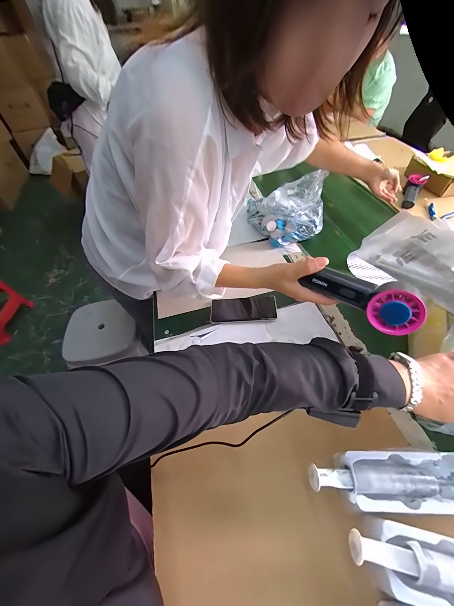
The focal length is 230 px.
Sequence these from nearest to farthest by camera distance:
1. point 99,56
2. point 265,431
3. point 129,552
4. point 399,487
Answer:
point 129,552
point 399,487
point 265,431
point 99,56

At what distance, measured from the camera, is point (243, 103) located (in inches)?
10.72

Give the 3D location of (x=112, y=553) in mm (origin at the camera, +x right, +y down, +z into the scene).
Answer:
(-91, 200, 187)

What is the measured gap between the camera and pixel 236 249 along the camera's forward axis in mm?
747

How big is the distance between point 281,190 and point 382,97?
1.611 metres

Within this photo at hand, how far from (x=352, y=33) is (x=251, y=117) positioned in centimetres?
11.9

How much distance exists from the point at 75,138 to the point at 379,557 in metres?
1.874

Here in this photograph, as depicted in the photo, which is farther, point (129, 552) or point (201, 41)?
point (201, 41)

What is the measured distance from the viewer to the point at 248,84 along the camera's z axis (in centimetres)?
24.9

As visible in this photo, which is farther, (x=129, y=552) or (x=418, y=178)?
(x=418, y=178)

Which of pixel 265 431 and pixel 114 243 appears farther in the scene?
pixel 114 243

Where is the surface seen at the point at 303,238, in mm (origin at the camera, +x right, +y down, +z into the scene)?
(237, -200, 722)

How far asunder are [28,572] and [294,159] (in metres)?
0.792

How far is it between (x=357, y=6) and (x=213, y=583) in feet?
2.154

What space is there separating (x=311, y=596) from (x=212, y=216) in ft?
1.762

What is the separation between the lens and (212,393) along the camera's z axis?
22.3 centimetres

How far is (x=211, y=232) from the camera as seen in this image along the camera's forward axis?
462 millimetres

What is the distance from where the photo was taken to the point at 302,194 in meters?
0.732

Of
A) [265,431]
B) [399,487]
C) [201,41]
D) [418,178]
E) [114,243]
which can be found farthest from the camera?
[418,178]

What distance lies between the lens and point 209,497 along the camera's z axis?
0.363 meters

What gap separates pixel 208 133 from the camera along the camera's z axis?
0.289m

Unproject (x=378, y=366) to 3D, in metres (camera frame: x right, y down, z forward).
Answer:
(0.197, 0.083, 0.304)

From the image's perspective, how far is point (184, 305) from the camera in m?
0.593
